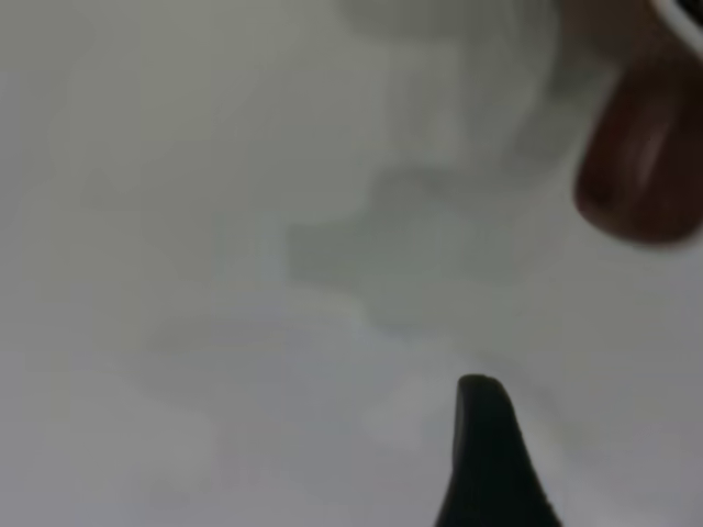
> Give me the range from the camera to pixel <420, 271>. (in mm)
About 247 mm.
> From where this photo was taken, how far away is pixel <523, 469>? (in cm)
About 9.5 cm.
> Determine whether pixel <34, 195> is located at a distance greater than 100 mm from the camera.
Yes.
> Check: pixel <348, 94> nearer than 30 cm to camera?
Yes.
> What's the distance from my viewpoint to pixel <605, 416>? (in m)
About 0.256 m.
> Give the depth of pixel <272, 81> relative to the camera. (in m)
About 0.230 m.
